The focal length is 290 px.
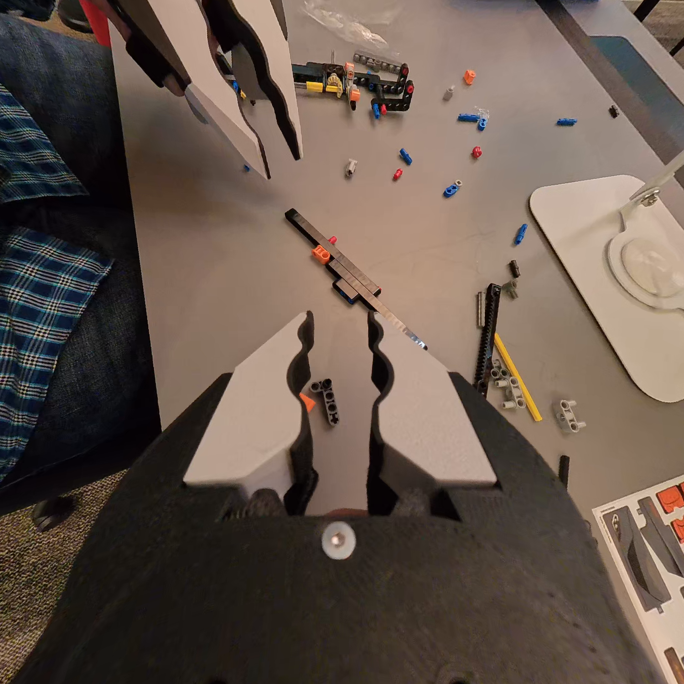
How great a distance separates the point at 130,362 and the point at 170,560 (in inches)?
8.87

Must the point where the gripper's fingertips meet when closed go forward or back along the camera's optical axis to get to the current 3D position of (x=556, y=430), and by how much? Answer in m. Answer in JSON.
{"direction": "forward", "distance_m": 0.063}

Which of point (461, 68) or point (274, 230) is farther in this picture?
point (461, 68)

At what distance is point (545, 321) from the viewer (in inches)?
9.69

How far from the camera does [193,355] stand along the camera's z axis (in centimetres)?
19.4

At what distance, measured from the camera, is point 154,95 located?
0.859ft

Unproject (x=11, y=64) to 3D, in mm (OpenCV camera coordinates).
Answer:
(-309, -260, 269)

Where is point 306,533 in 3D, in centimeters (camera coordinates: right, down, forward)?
(-0.6, 3.3, 5.0)

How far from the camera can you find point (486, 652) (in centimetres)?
3.8

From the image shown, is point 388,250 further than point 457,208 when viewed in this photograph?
No

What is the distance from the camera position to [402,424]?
7.6 cm

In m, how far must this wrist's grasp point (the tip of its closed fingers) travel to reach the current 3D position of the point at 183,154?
0.221

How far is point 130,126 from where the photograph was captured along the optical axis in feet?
0.809

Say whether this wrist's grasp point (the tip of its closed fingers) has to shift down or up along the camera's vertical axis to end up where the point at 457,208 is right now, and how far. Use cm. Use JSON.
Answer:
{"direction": "up", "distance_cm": 11.2}

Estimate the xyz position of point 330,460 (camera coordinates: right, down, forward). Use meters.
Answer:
(-0.007, 0.077, 0.186)

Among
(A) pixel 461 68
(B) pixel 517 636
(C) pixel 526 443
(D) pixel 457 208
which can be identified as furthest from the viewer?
(A) pixel 461 68

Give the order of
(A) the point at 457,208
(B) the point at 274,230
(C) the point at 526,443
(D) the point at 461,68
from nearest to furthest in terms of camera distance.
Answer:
1. (C) the point at 526,443
2. (B) the point at 274,230
3. (A) the point at 457,208
4. (D) the point at 461,68

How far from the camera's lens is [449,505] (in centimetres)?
6.1

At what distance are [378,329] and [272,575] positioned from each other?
8.8cm

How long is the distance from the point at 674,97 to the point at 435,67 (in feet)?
1.171

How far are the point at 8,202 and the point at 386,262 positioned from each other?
1.007 ft

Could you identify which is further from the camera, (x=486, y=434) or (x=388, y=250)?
(x=388, y=250)

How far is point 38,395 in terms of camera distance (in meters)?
0.196

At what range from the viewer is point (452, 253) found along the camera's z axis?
10.06 inches

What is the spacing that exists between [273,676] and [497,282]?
0.277 m

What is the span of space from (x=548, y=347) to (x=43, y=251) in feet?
1.313

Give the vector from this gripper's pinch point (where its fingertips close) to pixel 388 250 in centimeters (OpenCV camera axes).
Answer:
(3.9, -6.4, 9.4)
